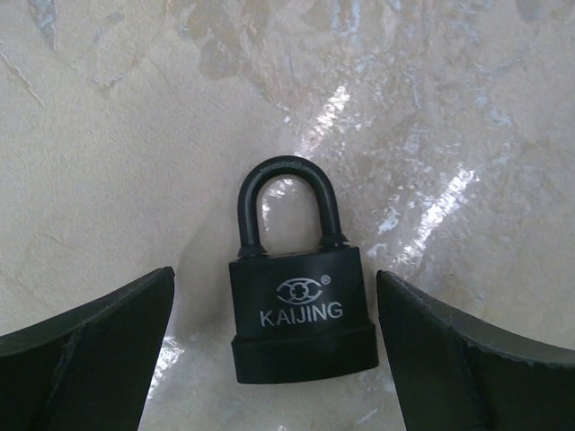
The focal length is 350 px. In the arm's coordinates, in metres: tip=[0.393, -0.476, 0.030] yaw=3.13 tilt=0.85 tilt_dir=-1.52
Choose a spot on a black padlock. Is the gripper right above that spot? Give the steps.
Black padlock: at (301, 310)
Spot straight below the gripper: (273, 276)
Error right in the picture ≈ 0.013 m
Error up in the picture ≈ -0.010 m
Picture right, in the arm's axes = (cos(yaw), sin(yaw)) = (cos(3.13), sin(3.13)) = (-1.000, 0.012)
Picture up, in the arm's axes = (-sin(yaw), cos(yaw)) = (-0.012, -1.000)
Move = error right × picture right + error up × picture up = 0.013 × (-1.000, 0.012) + (-0.010) × (-0.012, -1.000) = (-0.013, 0.010) m
New position = tip + move = (0.393, -0.476) + (-0.013, 0.010) = (0.380, -0.466) m
Distance to move = √((-0.013)² + 0.010²) = 0.016 m
Lined up (within 0.02 m)? 0.016 < 0.02, so yes
